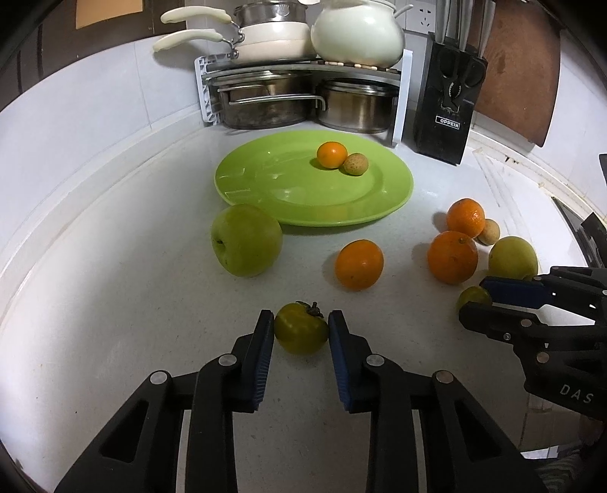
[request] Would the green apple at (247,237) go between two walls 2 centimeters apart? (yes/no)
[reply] no
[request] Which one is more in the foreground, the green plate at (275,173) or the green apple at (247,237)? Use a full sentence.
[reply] Of the green apple at (247,237) and the green plate at (275,173), the one nearer the lens is the green apple.
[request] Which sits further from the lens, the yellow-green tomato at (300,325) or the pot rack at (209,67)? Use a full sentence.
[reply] As for the pot rack at (209,67) and the yellow-green tomato at (300,325), the farther away is the pot rack.
